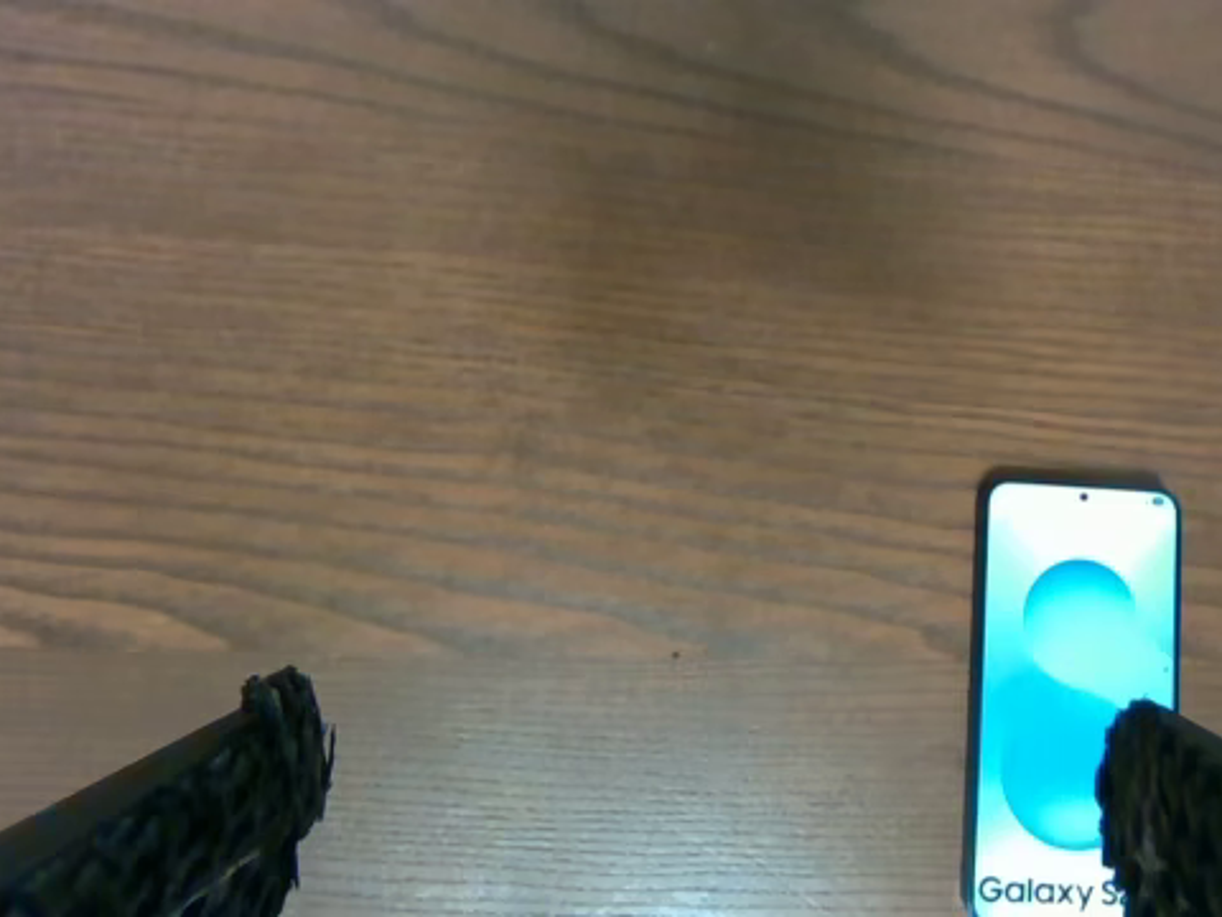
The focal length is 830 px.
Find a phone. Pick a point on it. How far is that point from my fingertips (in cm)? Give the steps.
Where the fingertips would meet: pixel (705, 752), depth ~ 9.5 cm
Phone: pixel (1078, 559), depth ~ 29.9 cm
Forward = object depth - fingertip depth = 29.9 - 9.5 = 20.4 cm
Right of the fingertips ~ 13.3 cm
Down from the fingertips ~ 0.2 cm
Straight-line distance = sqrt(forward**2 + right**2 + down**2) = sqrt(20.4**2 + 13.3**2 + 0.2**2) = 24.4 cm
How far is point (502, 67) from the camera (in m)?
0.304
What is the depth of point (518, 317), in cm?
29.7
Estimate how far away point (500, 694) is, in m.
0.284
